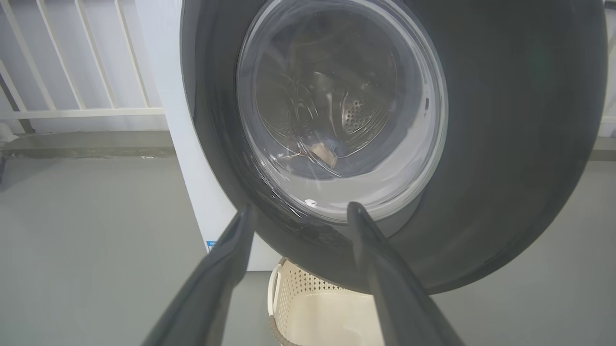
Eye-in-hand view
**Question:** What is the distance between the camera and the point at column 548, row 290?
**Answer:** 0.616 meters

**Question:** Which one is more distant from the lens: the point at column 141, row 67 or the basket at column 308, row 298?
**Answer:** the point at column 141, row 67

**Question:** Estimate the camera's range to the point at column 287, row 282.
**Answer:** 0.550 meters

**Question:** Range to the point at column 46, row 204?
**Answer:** 0.896 meters

